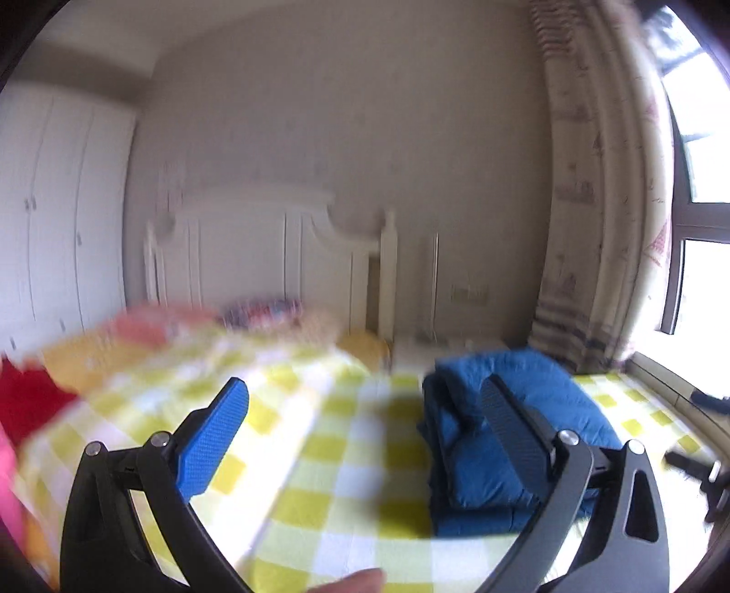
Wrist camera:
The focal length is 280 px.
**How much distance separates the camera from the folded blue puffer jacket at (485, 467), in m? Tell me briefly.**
Close to 0.21 m.

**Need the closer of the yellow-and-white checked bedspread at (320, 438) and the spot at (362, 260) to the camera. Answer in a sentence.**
The yellow-and-white checked bedspread at (320, 438) is in front.

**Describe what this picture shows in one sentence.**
A gripper with two black jaws is held over a bed with yellow-and-white checked bedding, facing a folded blue padded item, in a bedroom with a white headboard, a white wardrobe and a curtained window.

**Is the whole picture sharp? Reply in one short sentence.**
No, much of it looks soft and blurry, especially on the left.

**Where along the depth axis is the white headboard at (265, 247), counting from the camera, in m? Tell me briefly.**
Somewhere near 1.31 m.

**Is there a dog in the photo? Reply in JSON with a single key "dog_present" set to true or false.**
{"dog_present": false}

